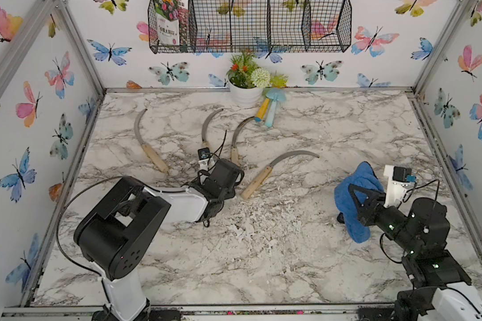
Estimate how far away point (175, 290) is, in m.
0.81
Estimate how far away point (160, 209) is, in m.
0.50
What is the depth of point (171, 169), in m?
1.02
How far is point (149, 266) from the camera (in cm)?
84.5
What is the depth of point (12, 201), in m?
0.82
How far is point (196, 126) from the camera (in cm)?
112.6
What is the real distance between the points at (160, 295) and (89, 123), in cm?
66.9
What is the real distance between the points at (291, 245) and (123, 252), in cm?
52.2
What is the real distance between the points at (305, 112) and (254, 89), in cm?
21.3
